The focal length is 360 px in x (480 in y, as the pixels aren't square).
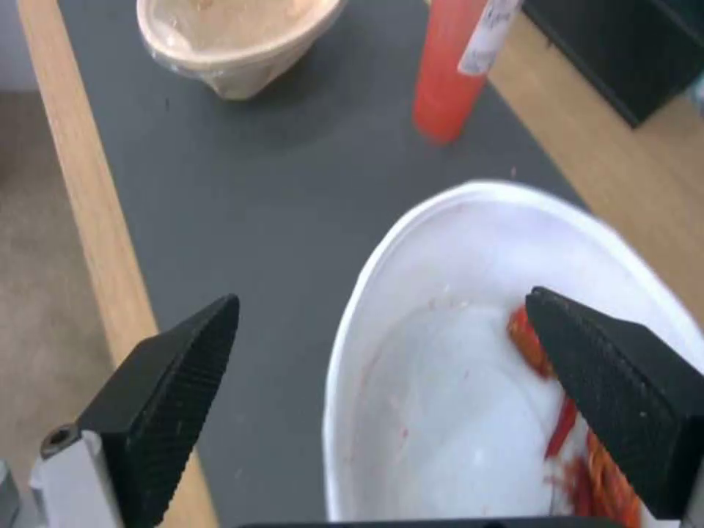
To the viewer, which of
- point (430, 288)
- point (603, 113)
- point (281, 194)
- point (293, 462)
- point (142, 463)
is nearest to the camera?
point (142, 463)

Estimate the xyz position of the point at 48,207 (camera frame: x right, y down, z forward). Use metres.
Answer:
(-0.991, -0.139, 1.133)

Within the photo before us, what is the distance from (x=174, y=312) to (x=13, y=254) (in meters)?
1.20

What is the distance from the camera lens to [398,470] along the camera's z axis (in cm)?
25.1

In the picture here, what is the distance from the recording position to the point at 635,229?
0.36 meters

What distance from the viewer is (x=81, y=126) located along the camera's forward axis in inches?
12.80

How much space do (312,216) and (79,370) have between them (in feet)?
3.36

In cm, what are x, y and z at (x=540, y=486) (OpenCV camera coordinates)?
(13.7, 12.2, 26.0)

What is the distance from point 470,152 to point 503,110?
0.236 ft

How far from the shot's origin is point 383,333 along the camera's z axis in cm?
27.8

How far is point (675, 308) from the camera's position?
8.79 inches

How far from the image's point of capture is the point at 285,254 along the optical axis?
30.2cm

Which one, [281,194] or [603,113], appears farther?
[603,113]

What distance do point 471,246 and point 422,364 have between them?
78 mm

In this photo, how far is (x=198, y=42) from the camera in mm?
325

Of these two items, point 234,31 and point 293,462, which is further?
point 234,31

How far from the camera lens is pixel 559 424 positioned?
0.894 ft

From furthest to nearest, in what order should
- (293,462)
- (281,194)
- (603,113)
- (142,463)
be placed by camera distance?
(603,113), (281,194), (293,462), (142,463)

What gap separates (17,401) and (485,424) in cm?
121.8

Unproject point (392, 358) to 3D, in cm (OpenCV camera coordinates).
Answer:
(3.0, 5.5, 27.9)

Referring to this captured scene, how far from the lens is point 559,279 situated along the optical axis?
0.27 m

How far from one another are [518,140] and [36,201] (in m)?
1.42
